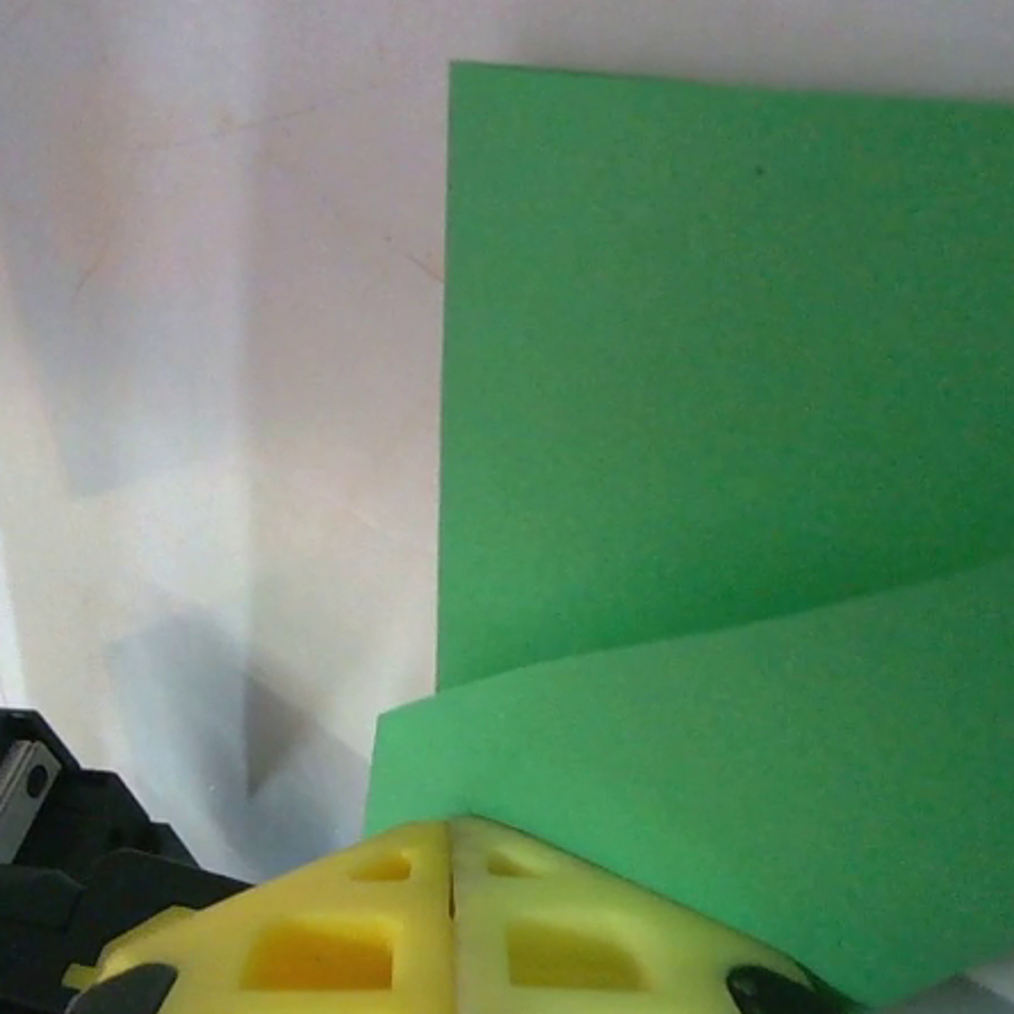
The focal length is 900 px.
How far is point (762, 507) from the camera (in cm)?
7.1
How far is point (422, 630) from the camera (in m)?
0.118
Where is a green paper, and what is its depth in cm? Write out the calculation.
Position in the image: (903, 780)
Opposite edges: (758, 623), (844, 989)
Span in pixels = √((844 - 758)² + (989 - 623)²) = 376 px
Real span ≈ 2.8 cm
Depth = focal length × real span / span in pixels = 900 × 2.8 / 376 = 6.7 cm
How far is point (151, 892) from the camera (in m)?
0.142
